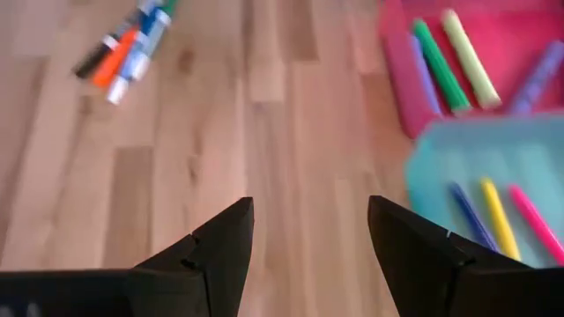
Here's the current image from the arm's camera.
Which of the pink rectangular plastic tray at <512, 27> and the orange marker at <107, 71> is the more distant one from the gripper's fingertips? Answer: The pink rectangular plastic tray.
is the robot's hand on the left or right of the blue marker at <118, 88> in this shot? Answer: Right.
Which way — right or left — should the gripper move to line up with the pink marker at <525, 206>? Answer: Right.
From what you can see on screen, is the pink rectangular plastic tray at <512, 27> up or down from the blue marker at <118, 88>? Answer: Up.
